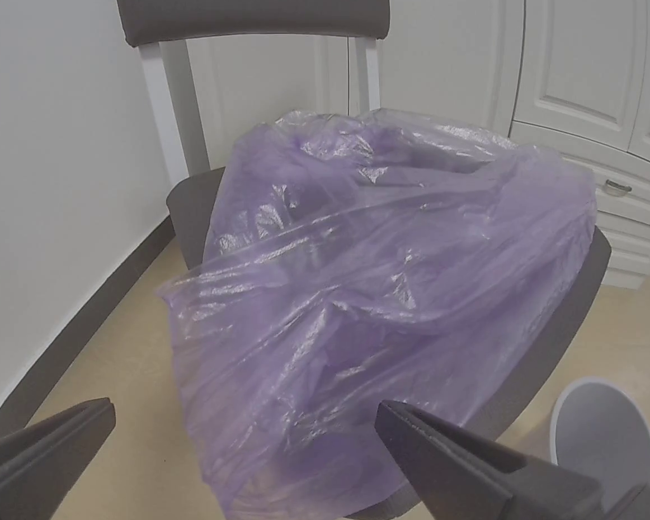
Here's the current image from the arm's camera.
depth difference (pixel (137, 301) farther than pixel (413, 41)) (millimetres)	154
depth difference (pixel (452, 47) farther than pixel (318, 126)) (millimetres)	279
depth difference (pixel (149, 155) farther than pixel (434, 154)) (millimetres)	495
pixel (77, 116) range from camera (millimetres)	469
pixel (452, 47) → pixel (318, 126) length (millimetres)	528
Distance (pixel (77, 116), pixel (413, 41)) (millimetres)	787
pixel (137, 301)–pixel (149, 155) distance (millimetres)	462
